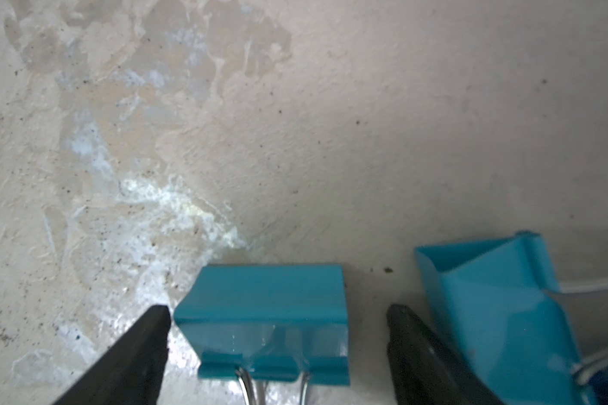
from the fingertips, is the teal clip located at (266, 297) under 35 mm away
yes
